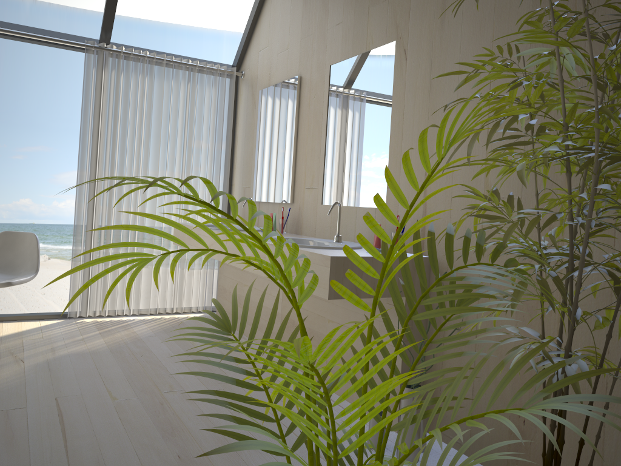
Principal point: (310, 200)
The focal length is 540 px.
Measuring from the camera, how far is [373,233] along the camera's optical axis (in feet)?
9.26

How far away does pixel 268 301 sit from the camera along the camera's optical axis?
11.7 ft

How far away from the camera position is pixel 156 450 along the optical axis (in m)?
2.06

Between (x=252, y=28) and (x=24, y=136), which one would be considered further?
(x=24, y=136)

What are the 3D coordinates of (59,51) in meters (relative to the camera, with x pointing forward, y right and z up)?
(13.25, -6.20, 3.67)

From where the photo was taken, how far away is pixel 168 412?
2.42 metres

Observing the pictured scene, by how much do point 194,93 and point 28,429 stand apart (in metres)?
2.88

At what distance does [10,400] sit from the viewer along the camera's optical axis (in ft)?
8.04

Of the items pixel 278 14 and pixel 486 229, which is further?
pixel 278 14

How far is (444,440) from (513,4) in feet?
5.93

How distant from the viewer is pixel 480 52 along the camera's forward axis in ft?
7.33

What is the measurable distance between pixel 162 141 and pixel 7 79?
10667mm

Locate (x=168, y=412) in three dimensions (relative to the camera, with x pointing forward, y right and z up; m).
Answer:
(2.43, -0.64, -0.96)

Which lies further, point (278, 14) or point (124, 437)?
point (278, 14)

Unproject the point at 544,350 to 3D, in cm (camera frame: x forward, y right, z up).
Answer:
(113, 49, -31)

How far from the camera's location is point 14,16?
1282 cm

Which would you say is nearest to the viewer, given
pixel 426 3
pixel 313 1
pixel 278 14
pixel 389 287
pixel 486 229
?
pixel 389 287

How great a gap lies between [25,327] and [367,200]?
8.55ft

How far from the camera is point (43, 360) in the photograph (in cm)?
305

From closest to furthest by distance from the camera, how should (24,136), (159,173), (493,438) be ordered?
(493,438)
(159,173)
(24,136)

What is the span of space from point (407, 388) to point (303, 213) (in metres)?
1.57

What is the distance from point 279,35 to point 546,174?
118 inches

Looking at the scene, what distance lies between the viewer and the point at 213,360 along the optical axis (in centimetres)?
326
